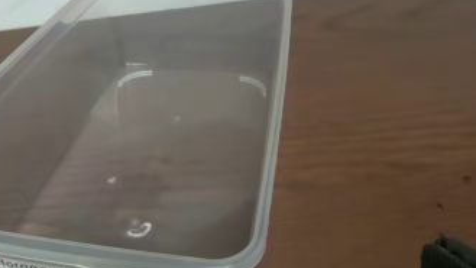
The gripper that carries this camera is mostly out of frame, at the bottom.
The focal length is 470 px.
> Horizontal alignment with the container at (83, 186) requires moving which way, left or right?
left
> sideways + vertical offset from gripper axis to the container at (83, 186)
3.4 inches left / 5.7 inches down
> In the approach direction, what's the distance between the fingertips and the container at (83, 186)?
8.6 inches
